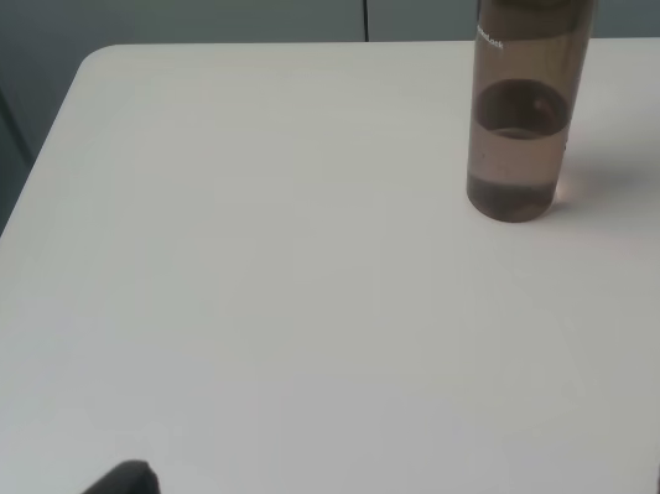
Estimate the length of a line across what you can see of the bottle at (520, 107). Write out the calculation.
Real span ≈ 5.7 cm
Opposite edges: (473, 102), (571, 113)
Span in pixels = √((571 − 473)² + (113 − 102)²) = 99 px
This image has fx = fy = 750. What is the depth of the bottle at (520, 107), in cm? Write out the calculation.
Depth = focal length × real span / span in pixels = 750 × 5.7 / 99 = 43.2 cm
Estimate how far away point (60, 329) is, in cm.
44.3
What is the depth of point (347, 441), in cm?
39.4
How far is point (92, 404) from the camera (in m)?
0.412
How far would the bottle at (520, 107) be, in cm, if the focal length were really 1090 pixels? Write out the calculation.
Depth = focal length × real span / span in pixels = 1090 × 5.7 / 99 = 62.8 cm
